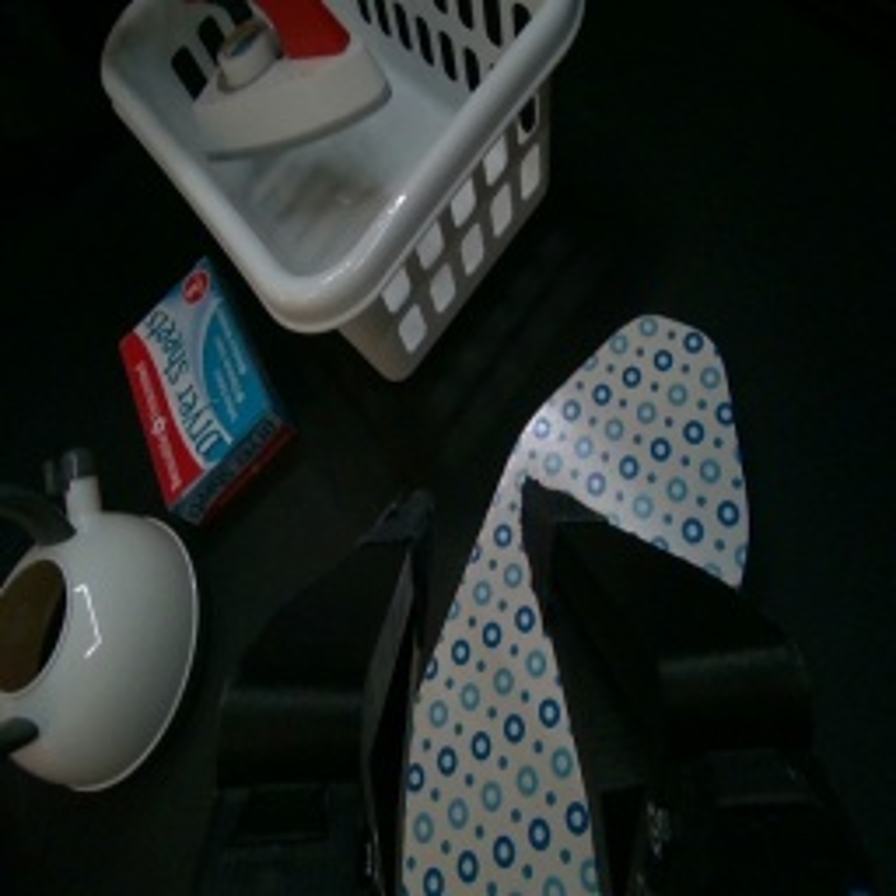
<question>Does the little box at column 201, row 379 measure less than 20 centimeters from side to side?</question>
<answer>Yep.</answer>
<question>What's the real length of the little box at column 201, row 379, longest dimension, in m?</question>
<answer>Somewhere around 0.130 meters.</answer>
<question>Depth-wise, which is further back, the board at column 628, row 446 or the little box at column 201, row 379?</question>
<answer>That would be the little box.</answer>
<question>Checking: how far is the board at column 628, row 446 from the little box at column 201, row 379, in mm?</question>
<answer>Approximately 275 millimeters.</answer>
